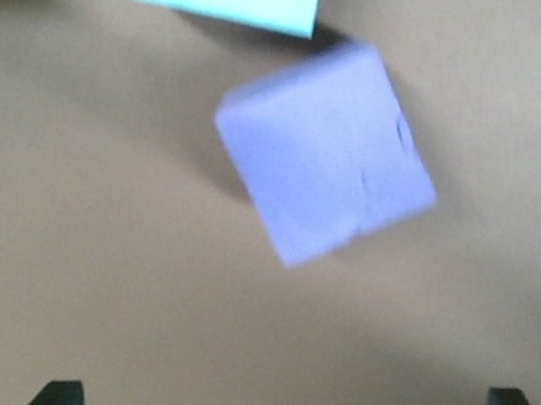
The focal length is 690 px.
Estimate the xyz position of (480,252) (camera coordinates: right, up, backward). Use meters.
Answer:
(0.096, -0.023, -0.306)

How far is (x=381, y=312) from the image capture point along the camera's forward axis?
1.034ft

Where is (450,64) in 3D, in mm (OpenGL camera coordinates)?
(76, 59, -281)

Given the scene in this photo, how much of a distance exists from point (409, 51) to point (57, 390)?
19.5cm

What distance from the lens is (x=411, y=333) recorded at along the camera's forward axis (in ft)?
1.043

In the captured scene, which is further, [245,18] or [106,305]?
[106,305]

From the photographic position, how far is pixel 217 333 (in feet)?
1.046

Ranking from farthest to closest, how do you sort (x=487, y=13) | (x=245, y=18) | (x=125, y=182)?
(x=125, y=182), (x=487, y=13), (x=245, y=18)

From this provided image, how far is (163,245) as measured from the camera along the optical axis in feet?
1.005

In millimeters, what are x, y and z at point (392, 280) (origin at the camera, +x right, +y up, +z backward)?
(56, -35, -310)

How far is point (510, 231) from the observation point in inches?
11.91

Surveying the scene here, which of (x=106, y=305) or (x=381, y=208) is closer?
(x=381, y=208)

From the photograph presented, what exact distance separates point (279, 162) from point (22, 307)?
6.00 inches

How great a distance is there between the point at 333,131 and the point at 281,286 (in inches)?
4.09

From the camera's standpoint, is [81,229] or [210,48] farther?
[81,229]

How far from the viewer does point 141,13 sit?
277mm

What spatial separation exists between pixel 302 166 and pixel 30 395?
0.605ft

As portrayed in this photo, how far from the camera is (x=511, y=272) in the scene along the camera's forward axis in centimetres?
30.8

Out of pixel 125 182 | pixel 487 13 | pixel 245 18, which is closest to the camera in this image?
pixel 245 18

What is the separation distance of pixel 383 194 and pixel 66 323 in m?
0.164

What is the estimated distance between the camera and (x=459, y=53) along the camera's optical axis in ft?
0.916

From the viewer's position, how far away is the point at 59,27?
0.916 feet
